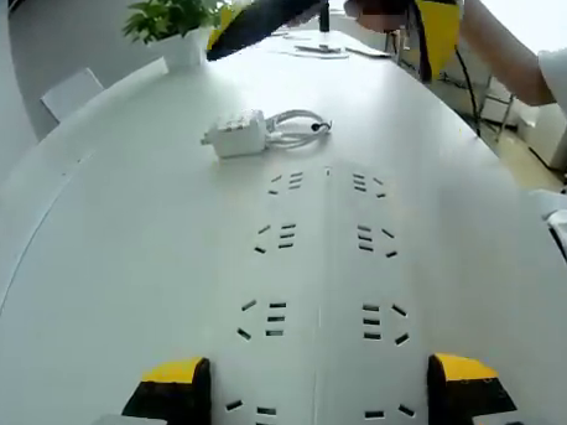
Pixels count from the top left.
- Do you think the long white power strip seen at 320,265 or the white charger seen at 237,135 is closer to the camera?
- The long white power strip is closest.
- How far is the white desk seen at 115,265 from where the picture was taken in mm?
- Estimated at 171 mm.
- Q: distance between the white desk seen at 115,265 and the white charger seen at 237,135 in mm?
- Around 153 mm, point to point.
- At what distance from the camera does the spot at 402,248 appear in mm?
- Around 126 mm.
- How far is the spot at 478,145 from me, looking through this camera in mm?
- I'd estimate 251 mm.
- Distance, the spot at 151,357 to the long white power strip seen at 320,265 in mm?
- Estimated: 110 mm.
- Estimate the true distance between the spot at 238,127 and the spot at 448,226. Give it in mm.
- roughly 195 mm
